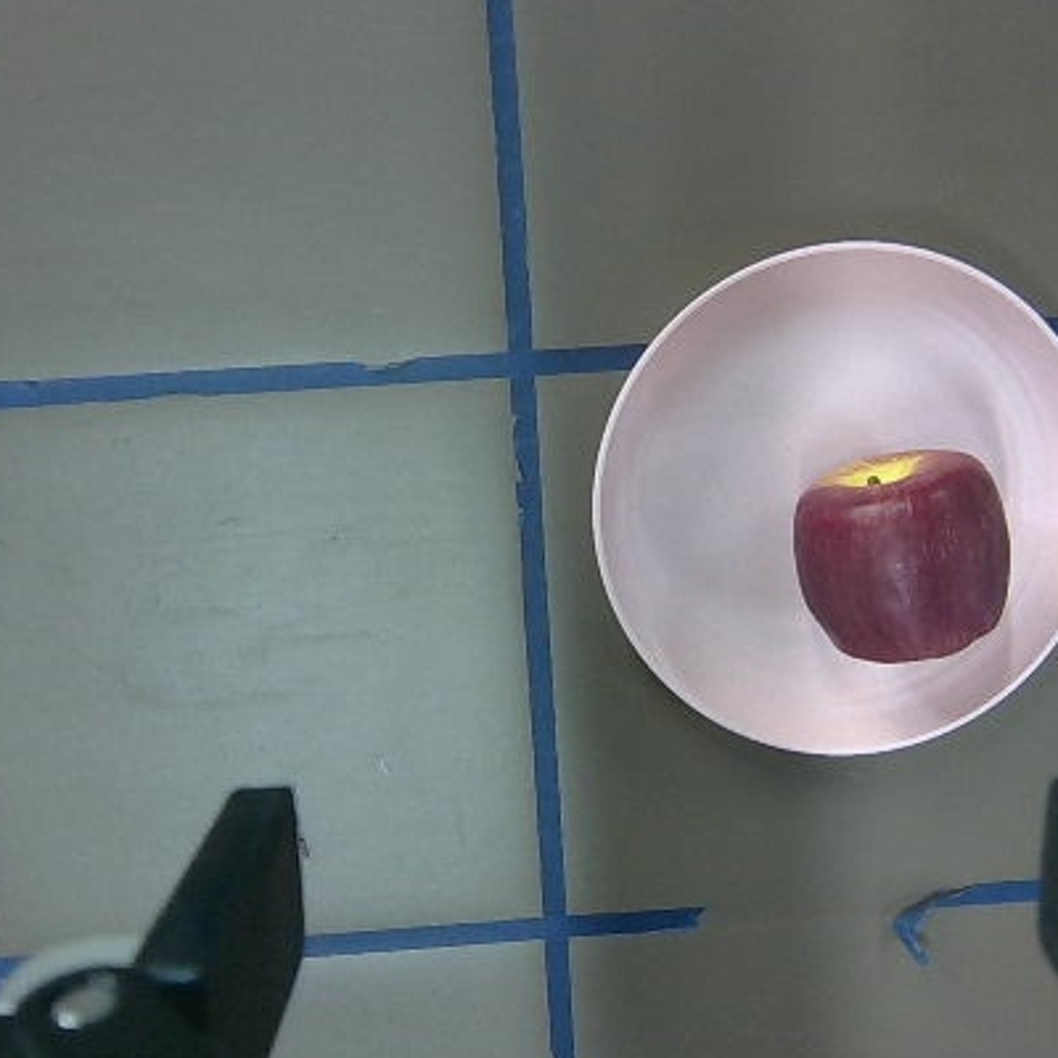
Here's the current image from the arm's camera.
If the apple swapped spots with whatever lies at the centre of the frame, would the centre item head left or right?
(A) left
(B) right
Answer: B
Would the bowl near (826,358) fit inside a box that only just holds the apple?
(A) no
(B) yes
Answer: A
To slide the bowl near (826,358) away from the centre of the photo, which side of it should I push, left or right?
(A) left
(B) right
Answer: A
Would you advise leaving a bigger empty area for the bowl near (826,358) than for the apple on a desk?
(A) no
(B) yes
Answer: B
